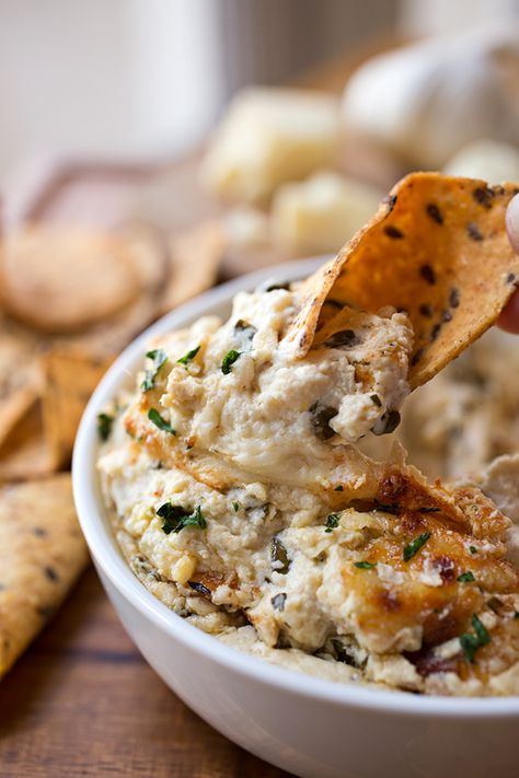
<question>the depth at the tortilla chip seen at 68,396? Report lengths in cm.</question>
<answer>It's roughly 33.7 cm from the lens.</answer>
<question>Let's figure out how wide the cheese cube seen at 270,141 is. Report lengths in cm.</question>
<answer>I'd say 3.2 cm.</answer>
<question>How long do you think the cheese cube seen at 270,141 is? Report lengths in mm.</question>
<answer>Roughly 48 mm at its longest.</answer>
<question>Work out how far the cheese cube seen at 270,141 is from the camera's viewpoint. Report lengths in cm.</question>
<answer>Maybe 44.3 cm.</answer>
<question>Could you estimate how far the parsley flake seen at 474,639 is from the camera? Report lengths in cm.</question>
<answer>It's about 25.2 cm away.</answer>
